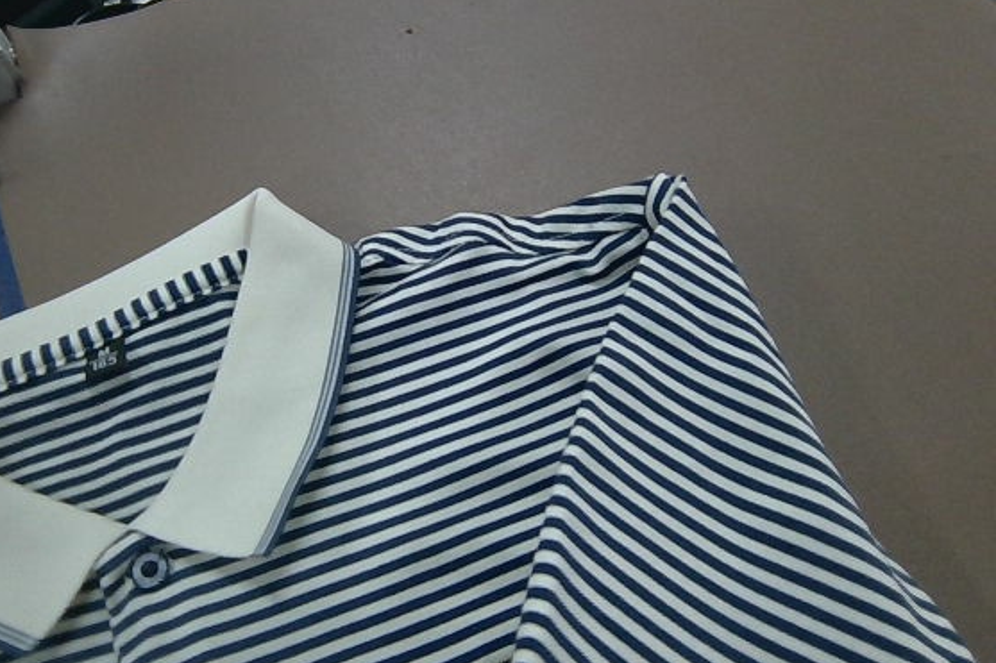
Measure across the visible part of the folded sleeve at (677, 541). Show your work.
True span: about 9.4 cm
Opposite edges: (517, 639), (825, 453)
Span in the image = sqrt((825 - 517)^2 + (639 - 453)^2) = 360 px
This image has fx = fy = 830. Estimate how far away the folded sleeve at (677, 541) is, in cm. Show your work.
Depth = focal length * true span / span in the image = 830 * 9.4 / 360 = 21.7 cm
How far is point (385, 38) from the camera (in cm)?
35.1
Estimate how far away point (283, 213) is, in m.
0.290
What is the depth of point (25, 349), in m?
0.286
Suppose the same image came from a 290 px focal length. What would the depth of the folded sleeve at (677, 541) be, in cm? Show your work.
Depth = focal length * true span / span in the image = 290 * 9.4 / 360 = 7.6 cm
